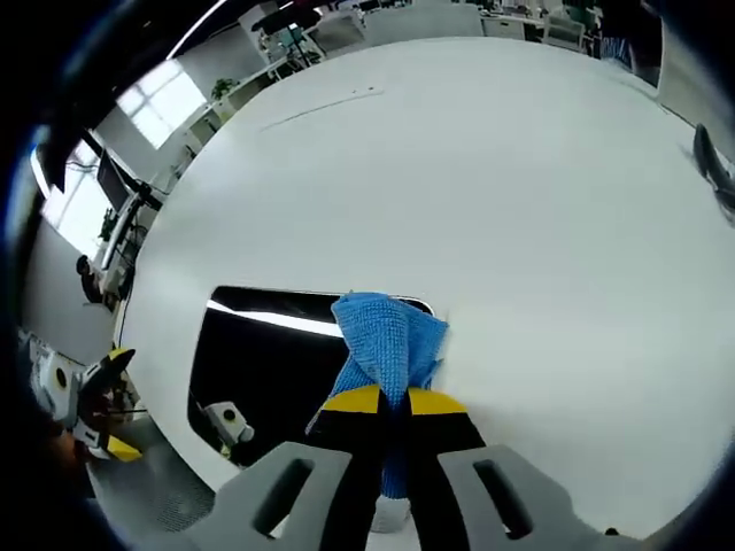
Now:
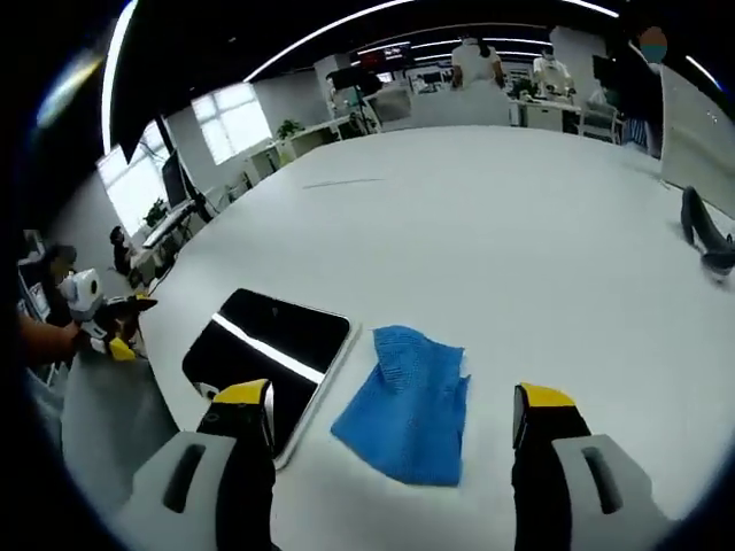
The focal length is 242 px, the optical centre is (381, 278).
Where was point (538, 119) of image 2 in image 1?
[498, 32]
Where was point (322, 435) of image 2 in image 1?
hidden
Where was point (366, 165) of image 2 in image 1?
[330, 90]
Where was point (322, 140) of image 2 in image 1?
[260, 87]
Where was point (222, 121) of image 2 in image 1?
[152, 105]
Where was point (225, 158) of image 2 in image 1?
[164, 140]
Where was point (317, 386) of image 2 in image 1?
hidden
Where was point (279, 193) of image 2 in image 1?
[230, 148]
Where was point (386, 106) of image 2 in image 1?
[329, 35]
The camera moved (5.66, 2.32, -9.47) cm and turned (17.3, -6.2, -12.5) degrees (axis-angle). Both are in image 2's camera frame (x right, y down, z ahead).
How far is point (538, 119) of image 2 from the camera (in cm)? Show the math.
In image 1: (498, 32)
Lens distortion: too large to triangulate
Depth by eye ≈ 162.8 cm
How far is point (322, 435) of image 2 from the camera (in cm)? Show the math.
In image 1: hidden, so can't triangulate
Depth by eye ≈ 15.5 cm
